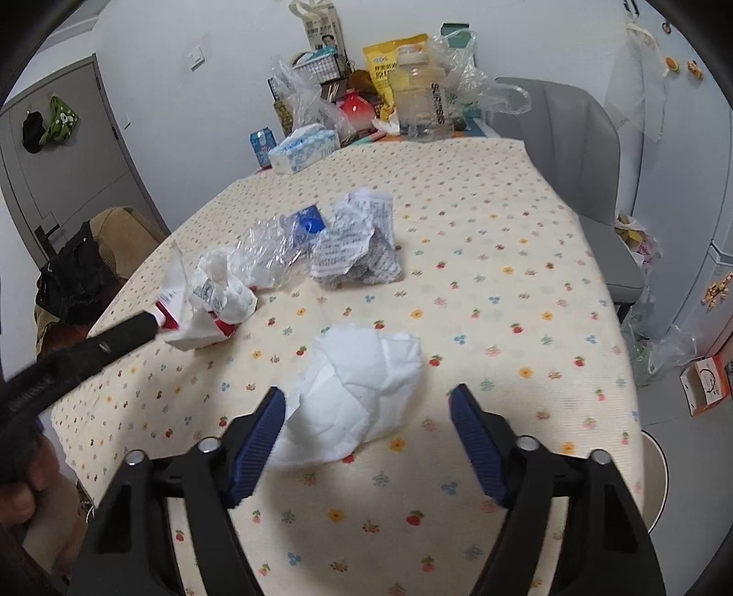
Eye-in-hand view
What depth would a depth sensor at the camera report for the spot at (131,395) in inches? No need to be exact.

8 inches

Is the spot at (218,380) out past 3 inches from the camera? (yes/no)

yes

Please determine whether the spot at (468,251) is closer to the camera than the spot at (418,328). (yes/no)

no

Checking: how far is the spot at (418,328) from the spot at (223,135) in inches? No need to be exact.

54 inches

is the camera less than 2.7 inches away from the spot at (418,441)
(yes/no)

no

